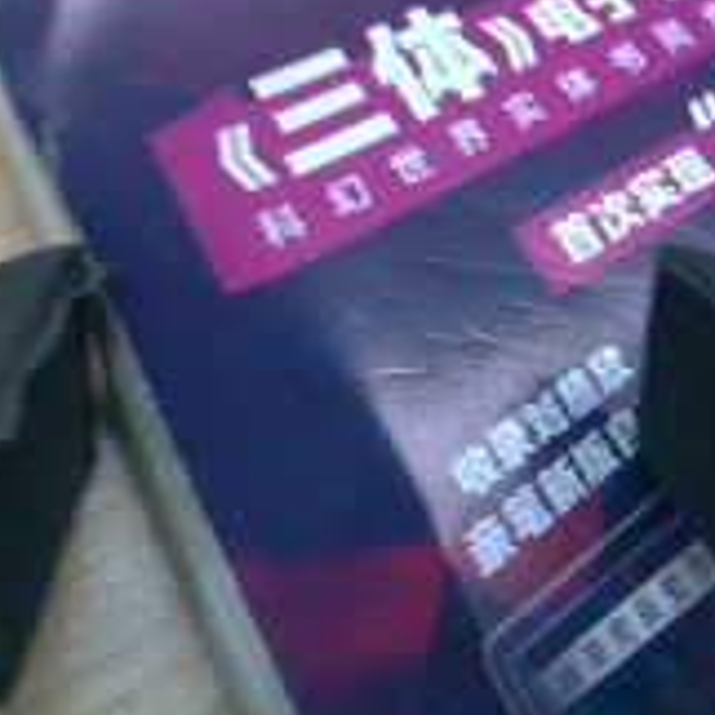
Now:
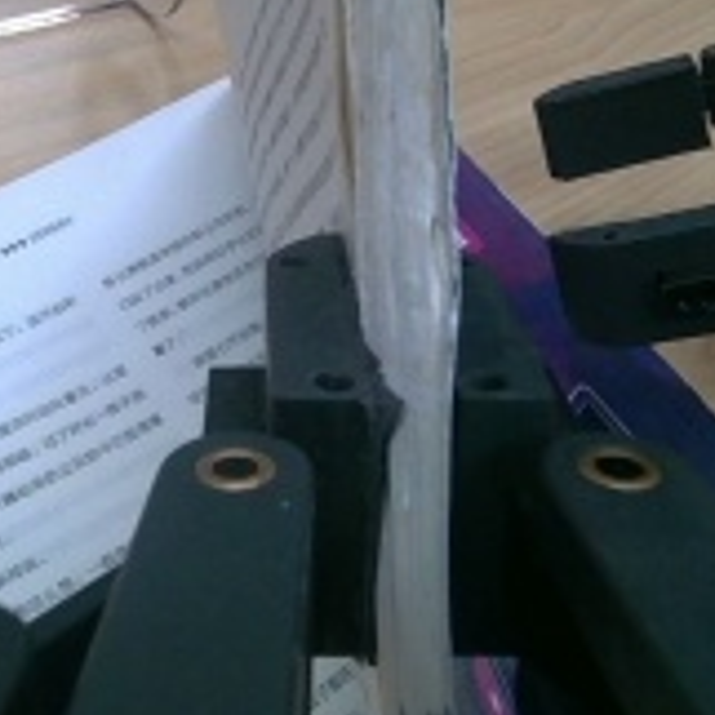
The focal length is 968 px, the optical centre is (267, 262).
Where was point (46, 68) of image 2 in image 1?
out of view
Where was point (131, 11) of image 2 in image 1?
out of view
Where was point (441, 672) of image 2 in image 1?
moved
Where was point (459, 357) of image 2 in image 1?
on the gripper
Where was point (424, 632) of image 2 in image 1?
moved
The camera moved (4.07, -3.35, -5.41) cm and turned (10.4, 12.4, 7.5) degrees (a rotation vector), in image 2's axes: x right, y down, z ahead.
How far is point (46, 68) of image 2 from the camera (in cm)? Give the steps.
Same point in image 1: out of view, so can't triangulate
Estimated depth: about 28.2 cm
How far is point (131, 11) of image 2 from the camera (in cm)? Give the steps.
Same point in image 1: out of view, so can't triangulate
Estimated depth: about 31.2 cm
